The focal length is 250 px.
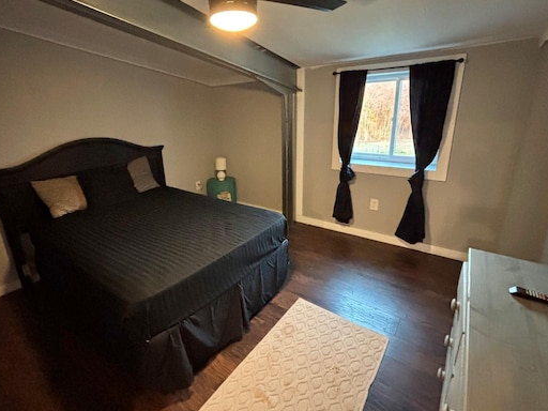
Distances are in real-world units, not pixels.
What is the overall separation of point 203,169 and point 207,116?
2.71 feet

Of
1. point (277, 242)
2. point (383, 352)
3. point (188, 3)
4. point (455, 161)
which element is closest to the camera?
point (188, 3)

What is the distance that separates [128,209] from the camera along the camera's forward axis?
90.5 inches

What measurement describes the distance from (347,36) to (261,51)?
0.79 m

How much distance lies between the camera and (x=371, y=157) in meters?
3.13

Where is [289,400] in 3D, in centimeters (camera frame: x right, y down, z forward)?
(7, 103, 145)

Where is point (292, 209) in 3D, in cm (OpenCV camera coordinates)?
(23, 3, 356)

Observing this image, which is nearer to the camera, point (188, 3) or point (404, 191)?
point (188, 3)

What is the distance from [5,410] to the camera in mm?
1248

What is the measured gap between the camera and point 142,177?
276 centimetres

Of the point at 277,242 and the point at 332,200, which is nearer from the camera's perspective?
the point at 277,242

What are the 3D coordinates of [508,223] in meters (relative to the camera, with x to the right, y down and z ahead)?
(2.02, 0.13, 2.47)

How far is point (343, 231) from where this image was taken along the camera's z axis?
11.1 feet

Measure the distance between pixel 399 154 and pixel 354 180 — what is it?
1.77ft

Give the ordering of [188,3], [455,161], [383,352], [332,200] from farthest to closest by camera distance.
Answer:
[332,200], [455,161], [383,352], [188,3]

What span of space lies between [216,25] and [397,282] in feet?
8.04

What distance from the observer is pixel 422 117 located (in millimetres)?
2591

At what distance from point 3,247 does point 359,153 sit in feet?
12.0

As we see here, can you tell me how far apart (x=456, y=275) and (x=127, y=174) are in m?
3.44

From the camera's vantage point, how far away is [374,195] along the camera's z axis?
3.09 m

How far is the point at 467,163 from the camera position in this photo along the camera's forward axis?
2586 mm

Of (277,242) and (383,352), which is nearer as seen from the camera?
(383,352)

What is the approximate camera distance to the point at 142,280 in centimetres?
133
